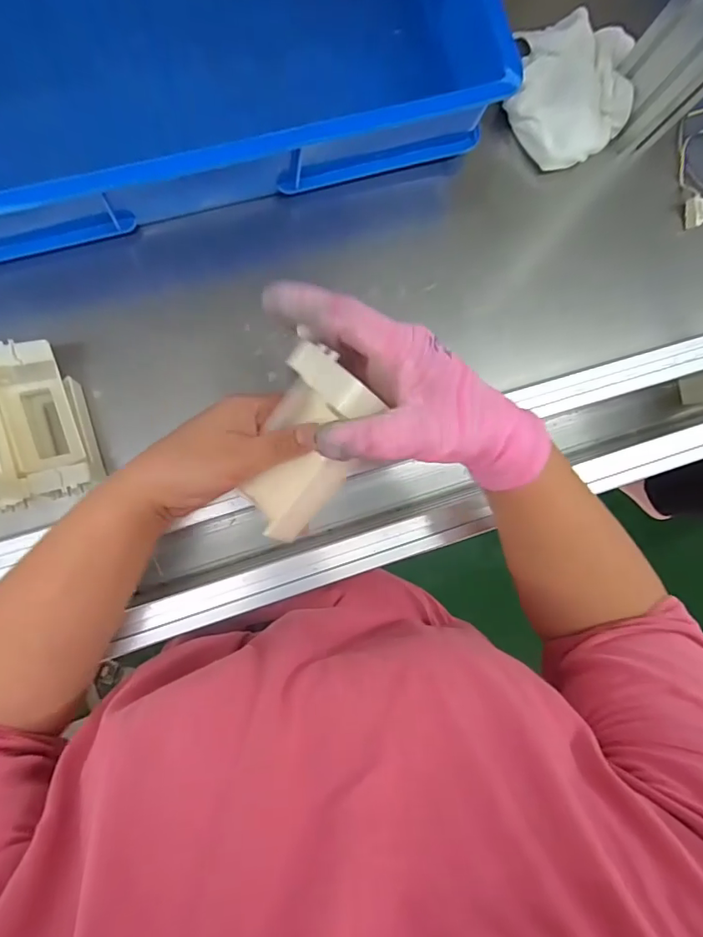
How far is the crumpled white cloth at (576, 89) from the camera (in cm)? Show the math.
Endpoints: (568, 15), (568, 169)
Real span ≈ 16.9 cm
Span in pixels = 169 − 15 = 154 px
Focal length ≈ 510 px
Depth = focal length × real span ÷ span in pixels = 510 × 16.9 ÷ 154 = 56.0 cm
